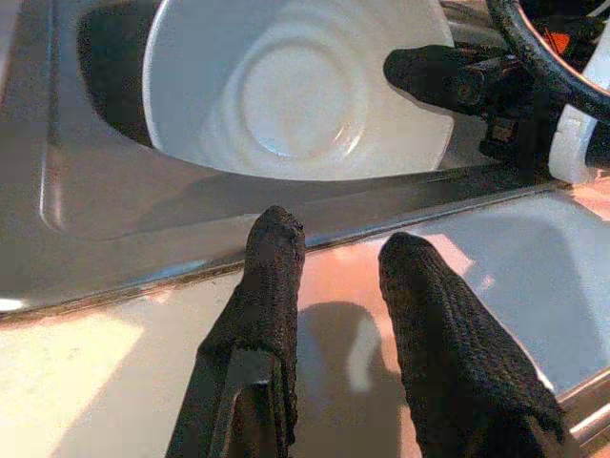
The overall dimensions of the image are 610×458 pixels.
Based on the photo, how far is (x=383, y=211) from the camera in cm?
16.6

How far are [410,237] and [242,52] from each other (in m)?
0.126

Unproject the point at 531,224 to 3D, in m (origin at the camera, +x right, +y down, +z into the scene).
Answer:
(0.104, -0.004, 0.177)

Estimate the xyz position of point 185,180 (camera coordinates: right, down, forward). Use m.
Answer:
(-0.050, -0.021, 0.158)

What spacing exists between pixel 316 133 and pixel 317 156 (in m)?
0.012

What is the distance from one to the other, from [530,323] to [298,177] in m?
0.124

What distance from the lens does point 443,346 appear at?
66 millimetres

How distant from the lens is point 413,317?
0.078 m

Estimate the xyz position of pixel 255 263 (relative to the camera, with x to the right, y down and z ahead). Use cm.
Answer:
(-1.1, 0.6, 8.1)

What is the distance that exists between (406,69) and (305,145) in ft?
0.209

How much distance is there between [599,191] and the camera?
0.207m

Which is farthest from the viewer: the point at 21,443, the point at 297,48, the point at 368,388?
the point at 297,48

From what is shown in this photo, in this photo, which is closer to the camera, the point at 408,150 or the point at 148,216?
the point at 148,216

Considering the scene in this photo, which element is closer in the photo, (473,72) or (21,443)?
(21,443)

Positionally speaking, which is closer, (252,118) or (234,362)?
(234,362)

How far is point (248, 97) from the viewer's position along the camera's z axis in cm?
18.3

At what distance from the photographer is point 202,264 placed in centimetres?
11.5

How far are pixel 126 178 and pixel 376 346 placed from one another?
104 millimetres

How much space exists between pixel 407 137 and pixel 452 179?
33mm

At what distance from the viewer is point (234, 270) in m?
0.118

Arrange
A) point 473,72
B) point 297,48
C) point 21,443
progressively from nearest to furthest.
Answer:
point 21,443 < point 473,72 < point 297,48

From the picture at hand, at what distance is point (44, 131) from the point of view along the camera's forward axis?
0.461ft

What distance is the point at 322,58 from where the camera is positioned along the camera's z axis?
19.3 centimetres
